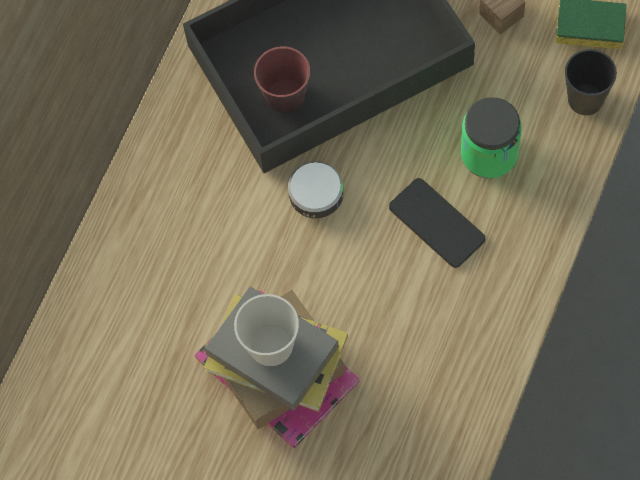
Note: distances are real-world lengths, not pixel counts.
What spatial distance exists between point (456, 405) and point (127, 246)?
0.565m

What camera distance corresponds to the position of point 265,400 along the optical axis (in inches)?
109.01

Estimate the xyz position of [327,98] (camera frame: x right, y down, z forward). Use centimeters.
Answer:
(1.2, -22.4, 301.4)

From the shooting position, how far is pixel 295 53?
116.45 inches

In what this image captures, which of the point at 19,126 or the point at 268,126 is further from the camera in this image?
the point at 19,126

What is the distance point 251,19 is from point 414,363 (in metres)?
0.639

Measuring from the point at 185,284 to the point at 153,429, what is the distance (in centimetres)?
23.3

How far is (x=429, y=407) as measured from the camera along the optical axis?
9.249ft

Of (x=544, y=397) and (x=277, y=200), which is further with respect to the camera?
(x=544, y=397)

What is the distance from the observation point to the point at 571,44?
302.9cm

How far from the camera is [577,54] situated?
2920 mm

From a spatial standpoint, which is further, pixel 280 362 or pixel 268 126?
pixel 268 126

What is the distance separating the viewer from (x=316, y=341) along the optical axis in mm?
2747

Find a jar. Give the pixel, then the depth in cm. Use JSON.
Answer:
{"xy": [491, 138], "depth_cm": 284.8}

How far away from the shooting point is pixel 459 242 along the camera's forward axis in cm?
290.6

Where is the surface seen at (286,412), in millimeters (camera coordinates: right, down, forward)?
(-49, 255, 2809)

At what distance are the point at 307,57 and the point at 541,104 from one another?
380mm

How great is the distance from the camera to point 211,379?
2.851m
